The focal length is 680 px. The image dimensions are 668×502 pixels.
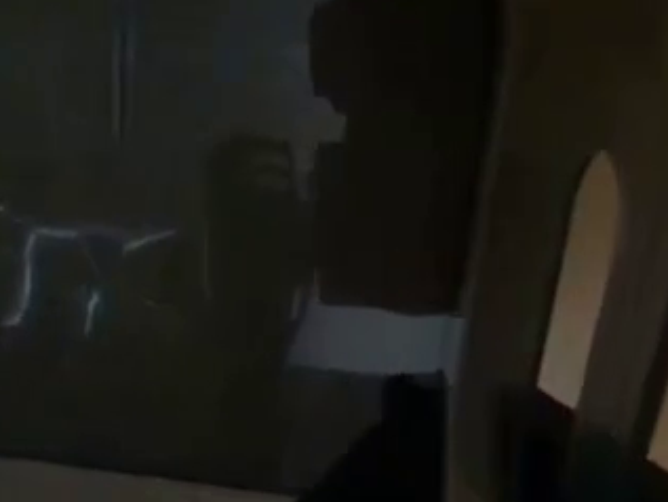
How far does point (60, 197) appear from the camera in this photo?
0.466ft

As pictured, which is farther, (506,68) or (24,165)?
(24,165)

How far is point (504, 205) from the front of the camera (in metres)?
0.116

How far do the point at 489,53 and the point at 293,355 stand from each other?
0.237 feet

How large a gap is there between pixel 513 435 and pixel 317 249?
0.200 feet

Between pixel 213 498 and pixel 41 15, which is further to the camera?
pixel 213 498

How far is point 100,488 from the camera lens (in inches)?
6.32

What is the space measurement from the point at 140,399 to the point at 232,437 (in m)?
0.022

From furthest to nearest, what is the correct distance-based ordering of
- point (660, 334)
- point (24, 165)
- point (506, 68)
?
1. point (24, 165)
2. point (506, 68)
3. point (660, 334)

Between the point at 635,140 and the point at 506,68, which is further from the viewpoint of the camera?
the point at 506,68

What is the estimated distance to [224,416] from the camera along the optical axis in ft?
0.500

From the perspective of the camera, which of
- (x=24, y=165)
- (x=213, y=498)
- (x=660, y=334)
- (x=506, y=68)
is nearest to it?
(x=660, y=334)

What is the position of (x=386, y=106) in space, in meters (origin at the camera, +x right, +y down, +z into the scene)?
(0.010, -0.025, 0.122)

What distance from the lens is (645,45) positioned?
0.070 m

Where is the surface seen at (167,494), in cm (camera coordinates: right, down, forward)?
(-3.8, 5.6, 15.9)

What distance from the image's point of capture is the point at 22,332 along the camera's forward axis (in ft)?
0.503

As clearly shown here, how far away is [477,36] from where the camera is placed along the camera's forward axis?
0.376ft

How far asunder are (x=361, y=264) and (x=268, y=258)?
0.019m

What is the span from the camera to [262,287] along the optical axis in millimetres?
143

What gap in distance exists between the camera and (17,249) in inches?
5.84

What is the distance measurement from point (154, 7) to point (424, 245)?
63 mm

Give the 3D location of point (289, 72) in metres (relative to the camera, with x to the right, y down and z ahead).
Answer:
(-0.007, -0.031, 0.124)

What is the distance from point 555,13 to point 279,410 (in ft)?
0.320
